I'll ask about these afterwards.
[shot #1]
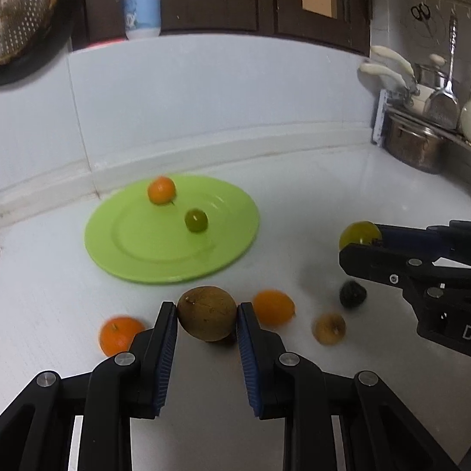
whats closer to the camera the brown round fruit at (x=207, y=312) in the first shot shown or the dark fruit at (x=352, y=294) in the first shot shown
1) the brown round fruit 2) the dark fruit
1)
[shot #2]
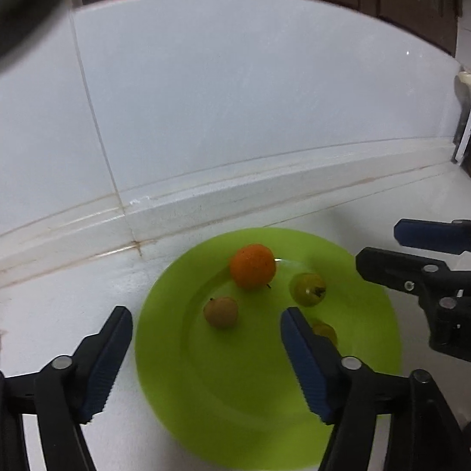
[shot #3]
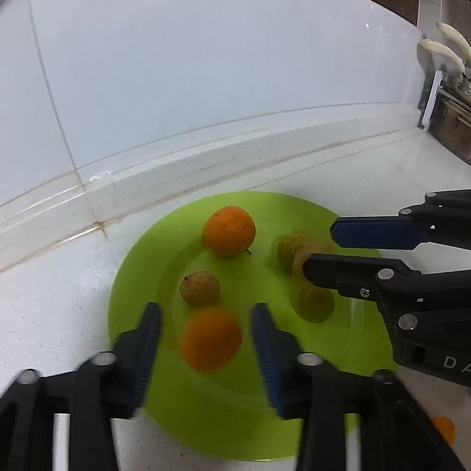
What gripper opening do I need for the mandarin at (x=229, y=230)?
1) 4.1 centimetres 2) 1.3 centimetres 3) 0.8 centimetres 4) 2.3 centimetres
1)
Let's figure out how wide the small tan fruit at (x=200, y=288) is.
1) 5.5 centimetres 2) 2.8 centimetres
2)
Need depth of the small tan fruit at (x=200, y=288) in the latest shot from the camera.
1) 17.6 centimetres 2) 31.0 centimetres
1)
